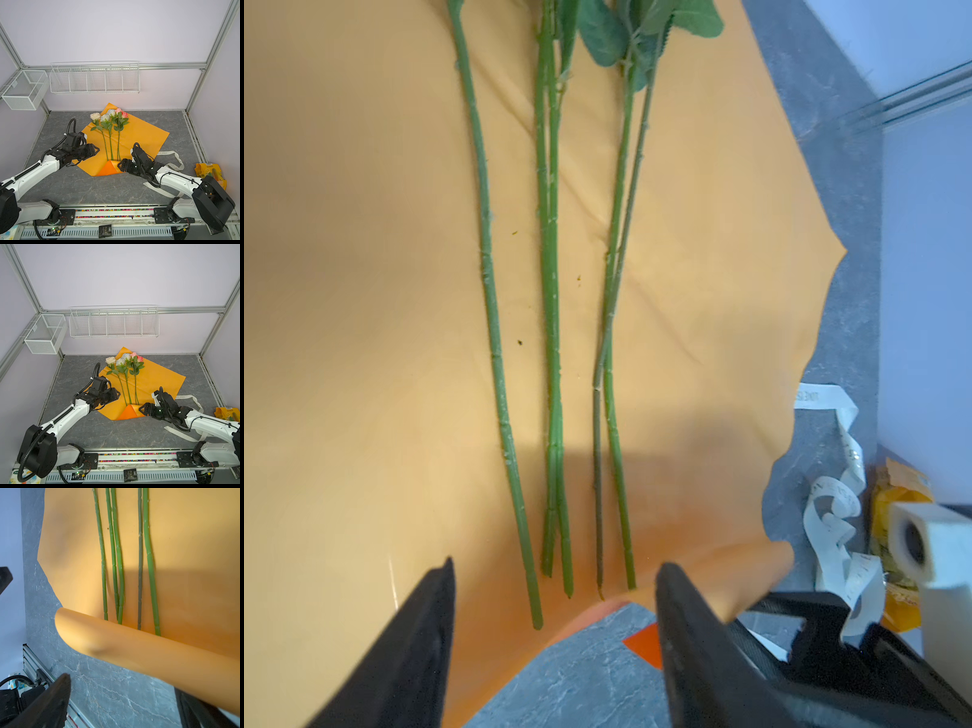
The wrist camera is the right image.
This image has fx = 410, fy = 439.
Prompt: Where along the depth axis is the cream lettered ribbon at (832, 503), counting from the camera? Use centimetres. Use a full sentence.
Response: Along the camera's viewing axis, the cream lettered ribbon at (832, 503) is 48.0 centimetres out.

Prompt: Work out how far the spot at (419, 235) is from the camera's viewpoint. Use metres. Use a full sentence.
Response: From the viewpoint of this photo, the spot at (419, 235) is 0.184 metres away.

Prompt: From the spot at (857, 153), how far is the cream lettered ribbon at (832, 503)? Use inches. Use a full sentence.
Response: In the real scene, the spot at (857, 153) and the cream lettered ribbon at (832, 503) are separated by 16.4 inches, point to point.

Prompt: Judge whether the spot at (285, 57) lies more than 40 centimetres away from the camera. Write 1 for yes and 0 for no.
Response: 0

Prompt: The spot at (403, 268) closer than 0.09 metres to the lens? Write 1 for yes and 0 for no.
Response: 0

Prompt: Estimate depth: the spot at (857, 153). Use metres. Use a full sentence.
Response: Along the camera's viewing axis, the spot at (857, 153) is 0.584 metres out.

